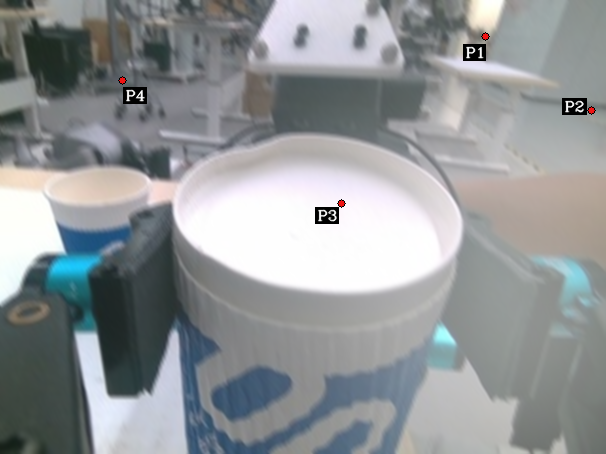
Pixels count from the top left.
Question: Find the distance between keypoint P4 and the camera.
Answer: 3.80 m.

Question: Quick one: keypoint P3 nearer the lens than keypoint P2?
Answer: Yes.

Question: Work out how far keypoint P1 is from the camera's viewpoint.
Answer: 4.60 m.

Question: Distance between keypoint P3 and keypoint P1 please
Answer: 5.32 m.

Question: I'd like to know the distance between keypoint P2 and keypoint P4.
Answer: 5.07 m.

